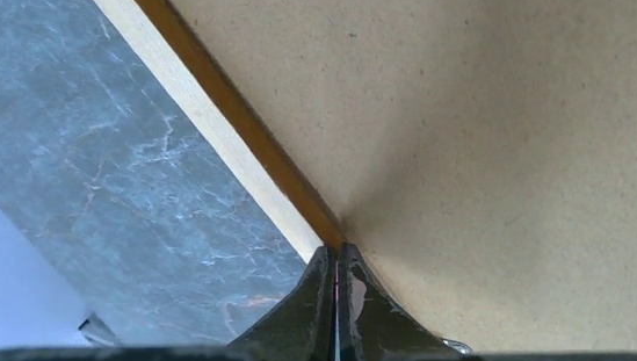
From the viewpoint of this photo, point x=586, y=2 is 8.6 cm away.
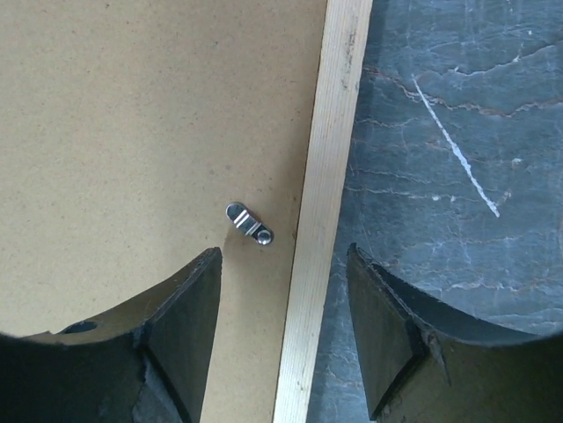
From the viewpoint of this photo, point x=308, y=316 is 16.7 cm away.
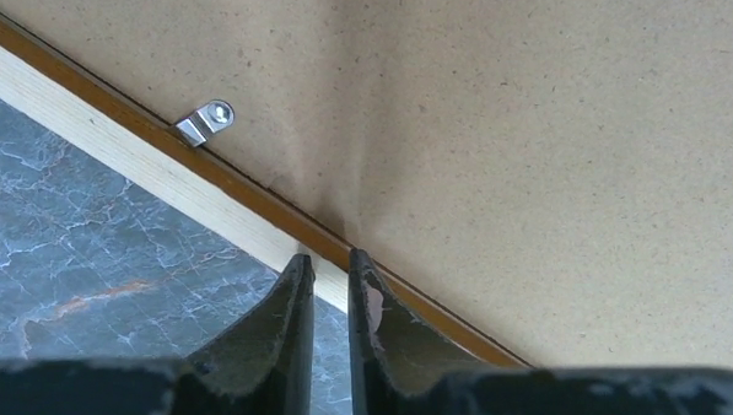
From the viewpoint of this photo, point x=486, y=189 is 15.1 cm away.
